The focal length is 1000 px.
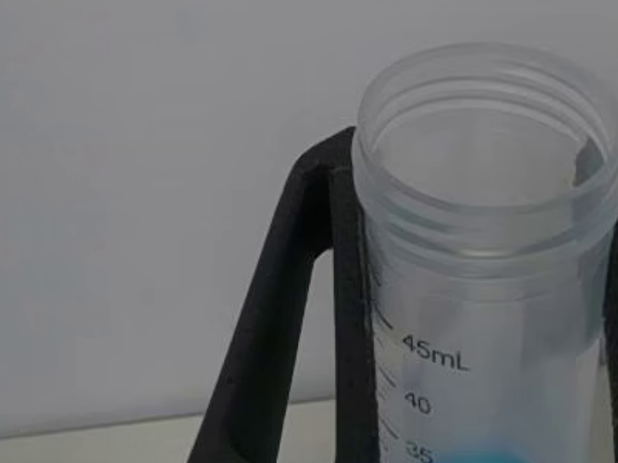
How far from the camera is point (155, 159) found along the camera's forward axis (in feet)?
0.977

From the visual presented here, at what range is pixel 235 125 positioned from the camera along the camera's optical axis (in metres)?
0.290

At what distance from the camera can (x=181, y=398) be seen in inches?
14.18

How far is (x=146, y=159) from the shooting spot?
298mm

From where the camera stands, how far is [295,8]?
26.7 cm

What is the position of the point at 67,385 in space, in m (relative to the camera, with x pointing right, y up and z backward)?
(-0.082, -0.053, -0.354)

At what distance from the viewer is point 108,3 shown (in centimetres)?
26.6

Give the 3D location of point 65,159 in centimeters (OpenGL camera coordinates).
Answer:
(-7.0, 2.1, -29.8)

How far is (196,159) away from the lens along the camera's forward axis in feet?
0.978

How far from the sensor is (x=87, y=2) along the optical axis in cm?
26.6

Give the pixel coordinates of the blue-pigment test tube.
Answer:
(481, 374)
